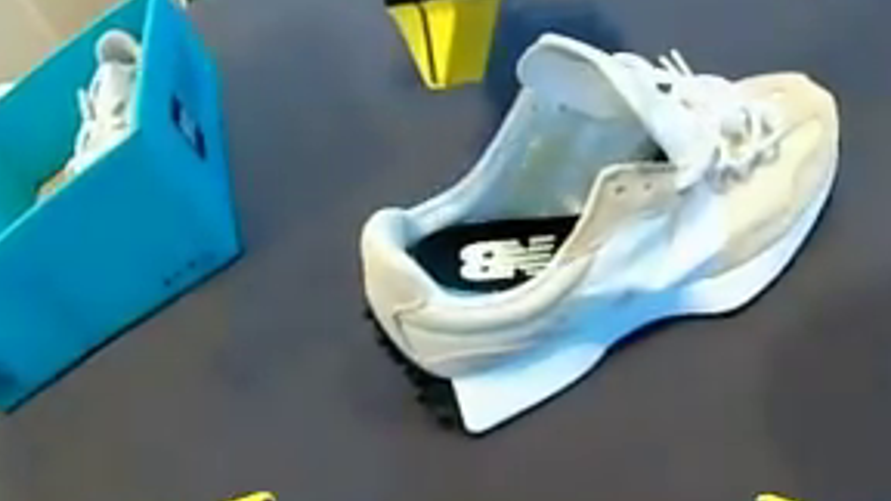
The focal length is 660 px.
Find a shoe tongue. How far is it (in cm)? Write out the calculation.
Pixel: (564, 72)
Opposite edges: (528, 53), (694, 136)
Apparent size = sqrt((694 - 528)^2 + (136 - 53)^2) = 186 px
Real size ≈ 8.3 cm
Depth = focal length * real size / apparent size = 660 * 8.3 / 186 = 29.5 cm
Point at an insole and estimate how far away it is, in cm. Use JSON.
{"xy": [487, 258], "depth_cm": 31.9}
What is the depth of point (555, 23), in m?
0.56
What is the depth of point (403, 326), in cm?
29.2
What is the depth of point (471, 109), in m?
0.51
